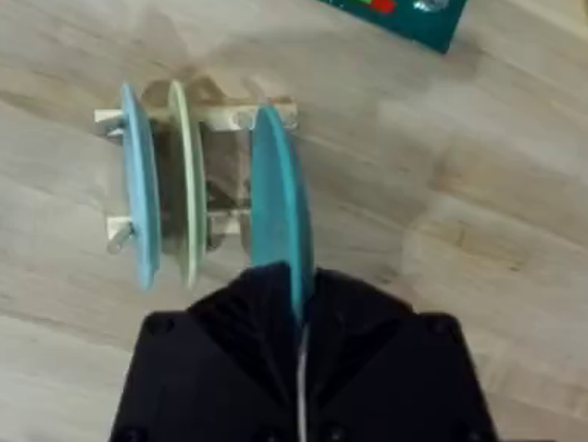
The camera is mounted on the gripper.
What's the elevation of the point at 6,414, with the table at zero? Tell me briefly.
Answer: It's 0 mm up.
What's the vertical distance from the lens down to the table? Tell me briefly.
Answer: The camera is at 385 mm.
